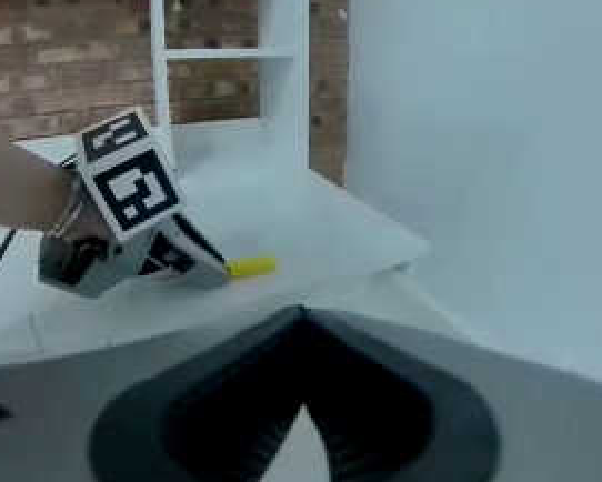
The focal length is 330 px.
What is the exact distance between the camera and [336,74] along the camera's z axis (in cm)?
94.6

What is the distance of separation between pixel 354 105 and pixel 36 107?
0.883 m

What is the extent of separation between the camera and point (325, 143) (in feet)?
3.444

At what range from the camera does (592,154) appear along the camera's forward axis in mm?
434

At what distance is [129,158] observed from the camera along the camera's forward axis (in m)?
0.234

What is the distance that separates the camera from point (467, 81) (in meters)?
0.600

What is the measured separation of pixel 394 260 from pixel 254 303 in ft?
0.607

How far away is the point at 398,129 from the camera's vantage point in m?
0.835

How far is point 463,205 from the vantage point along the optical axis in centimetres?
72.6

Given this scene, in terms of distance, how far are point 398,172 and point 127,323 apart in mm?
763

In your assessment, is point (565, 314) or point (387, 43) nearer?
point (565, 314)

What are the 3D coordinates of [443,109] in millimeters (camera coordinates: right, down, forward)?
(328, -288, 686)

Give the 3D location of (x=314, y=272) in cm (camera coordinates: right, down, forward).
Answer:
(1.5, 3.7, 40.3)

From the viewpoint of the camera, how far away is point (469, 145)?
0.654 m

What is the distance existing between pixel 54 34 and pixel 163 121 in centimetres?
41.6

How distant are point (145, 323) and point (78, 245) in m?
0.098

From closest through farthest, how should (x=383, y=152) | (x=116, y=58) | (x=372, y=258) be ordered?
(x=372, y=258), (x=116, y=58), (x=383, y=152)

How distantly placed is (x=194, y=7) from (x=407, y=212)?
0.790 metres

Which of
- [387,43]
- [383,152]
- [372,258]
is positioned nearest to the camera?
[372,258]

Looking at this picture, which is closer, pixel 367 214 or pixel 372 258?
pixel 372 258

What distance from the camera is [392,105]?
2.717ft

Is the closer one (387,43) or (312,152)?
(387,43)

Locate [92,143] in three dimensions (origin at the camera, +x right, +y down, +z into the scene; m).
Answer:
(-0.169, -0.070, 0.239)
